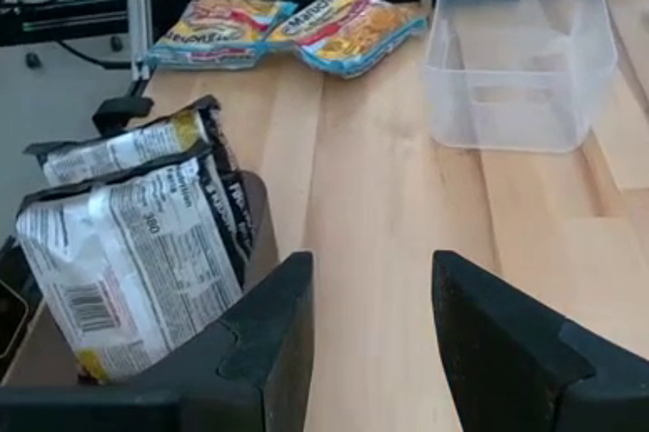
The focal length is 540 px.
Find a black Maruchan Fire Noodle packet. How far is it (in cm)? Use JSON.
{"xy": [137, 261], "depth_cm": 29.7}
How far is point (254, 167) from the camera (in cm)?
46.7
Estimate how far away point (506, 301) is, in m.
0.081
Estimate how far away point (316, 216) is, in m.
0.418
